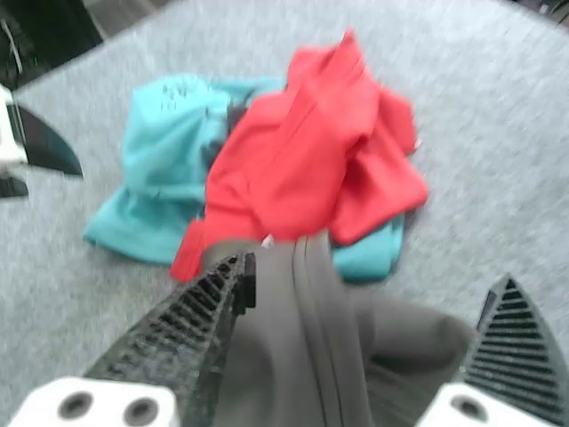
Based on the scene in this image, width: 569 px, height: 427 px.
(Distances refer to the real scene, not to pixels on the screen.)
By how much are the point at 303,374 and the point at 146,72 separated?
337mm

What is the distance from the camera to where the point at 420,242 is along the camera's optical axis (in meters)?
0.277

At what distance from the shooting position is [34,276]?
0.304m

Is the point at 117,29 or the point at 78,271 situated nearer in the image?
the point at 78,271

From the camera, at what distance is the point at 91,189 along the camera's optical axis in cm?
34.2

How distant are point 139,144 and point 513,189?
0.275 m

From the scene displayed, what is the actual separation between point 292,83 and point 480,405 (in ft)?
0.898

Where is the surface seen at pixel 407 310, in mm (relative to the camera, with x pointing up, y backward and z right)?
(-60, -237, 75)

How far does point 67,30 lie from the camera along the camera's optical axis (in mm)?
916

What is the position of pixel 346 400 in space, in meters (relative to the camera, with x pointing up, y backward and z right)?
(-0.096, -0.201, 0.033)

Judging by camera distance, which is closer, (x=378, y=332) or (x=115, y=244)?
(x=378, y=332)

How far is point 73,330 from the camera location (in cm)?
27.8

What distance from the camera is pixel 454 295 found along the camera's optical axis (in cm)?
25.6

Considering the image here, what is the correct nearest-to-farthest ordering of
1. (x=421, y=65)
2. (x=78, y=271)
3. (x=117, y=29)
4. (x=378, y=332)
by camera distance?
(x=378, y=332) < (x=78, y=271) < (x=421, y=65) < (x=117, y=29)

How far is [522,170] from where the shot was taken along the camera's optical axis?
0.969 ft

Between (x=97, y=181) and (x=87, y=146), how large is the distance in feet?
0.151

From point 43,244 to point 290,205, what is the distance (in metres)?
0.206

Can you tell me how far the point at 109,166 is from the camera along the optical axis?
35.1cm

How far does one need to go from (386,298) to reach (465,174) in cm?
11.8

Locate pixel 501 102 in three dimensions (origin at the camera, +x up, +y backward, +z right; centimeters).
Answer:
(8.5, -32.9, 18.0)

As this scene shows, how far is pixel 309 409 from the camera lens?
202 millimetres

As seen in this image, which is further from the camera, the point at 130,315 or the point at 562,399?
the point at 130,315

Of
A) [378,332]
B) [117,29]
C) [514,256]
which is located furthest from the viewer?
[117,29]
